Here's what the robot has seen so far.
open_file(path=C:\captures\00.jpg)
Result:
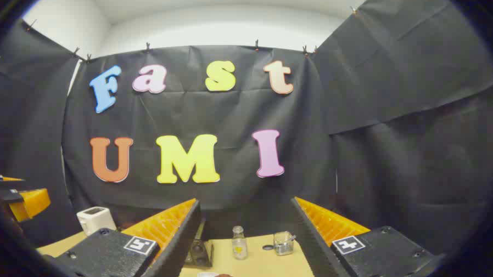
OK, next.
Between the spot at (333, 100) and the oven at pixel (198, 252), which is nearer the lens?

oven at pixel (198, 252)

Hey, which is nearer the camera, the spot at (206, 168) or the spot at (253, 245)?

spot at (253, 245)

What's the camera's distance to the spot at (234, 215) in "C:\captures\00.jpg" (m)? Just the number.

0.879

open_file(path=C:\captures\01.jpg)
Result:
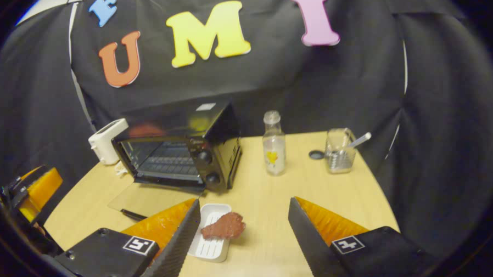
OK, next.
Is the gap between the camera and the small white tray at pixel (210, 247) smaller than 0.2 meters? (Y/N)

N

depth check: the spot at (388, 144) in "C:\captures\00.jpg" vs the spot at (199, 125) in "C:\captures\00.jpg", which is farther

spot at (199, 125) in "C:\captures\00.jpg"

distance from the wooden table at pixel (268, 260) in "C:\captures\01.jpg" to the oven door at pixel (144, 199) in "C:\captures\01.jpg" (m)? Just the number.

0.397

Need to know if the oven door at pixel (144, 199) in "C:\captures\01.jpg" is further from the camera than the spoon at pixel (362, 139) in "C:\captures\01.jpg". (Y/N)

Y

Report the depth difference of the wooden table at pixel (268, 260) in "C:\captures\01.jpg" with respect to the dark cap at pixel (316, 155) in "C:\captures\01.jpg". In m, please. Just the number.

-0.287

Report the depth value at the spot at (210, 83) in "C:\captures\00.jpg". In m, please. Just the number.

1.000

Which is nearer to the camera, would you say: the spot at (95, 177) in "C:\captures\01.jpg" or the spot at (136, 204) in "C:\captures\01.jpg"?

spot at (136, 204) in "C:\captures\01.jpg"

